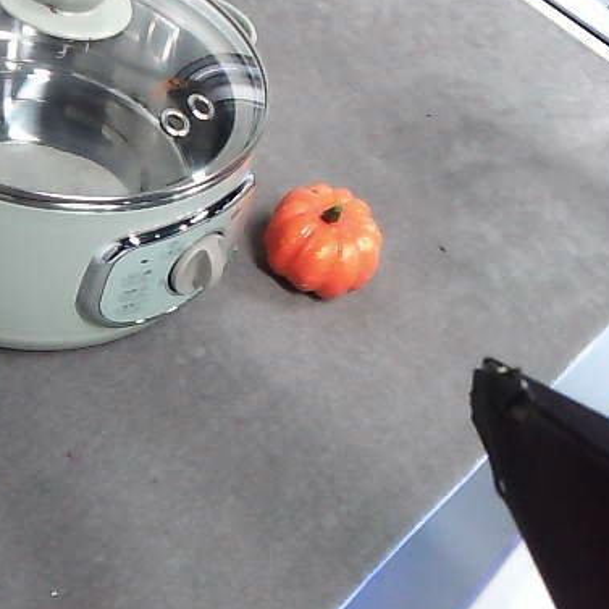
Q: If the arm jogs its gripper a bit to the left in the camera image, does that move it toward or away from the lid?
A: toward
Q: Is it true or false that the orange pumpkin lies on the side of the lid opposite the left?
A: true
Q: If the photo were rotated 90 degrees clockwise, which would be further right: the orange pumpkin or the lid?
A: the lid
